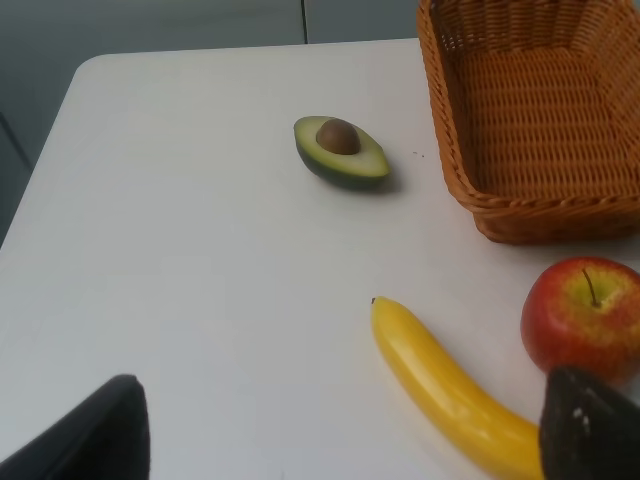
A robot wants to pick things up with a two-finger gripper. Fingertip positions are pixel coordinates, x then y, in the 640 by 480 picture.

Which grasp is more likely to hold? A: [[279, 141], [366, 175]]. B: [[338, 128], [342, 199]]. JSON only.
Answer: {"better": "B", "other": "slips"}

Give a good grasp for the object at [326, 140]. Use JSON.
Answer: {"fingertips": [[294, 176], [388, 146]]}

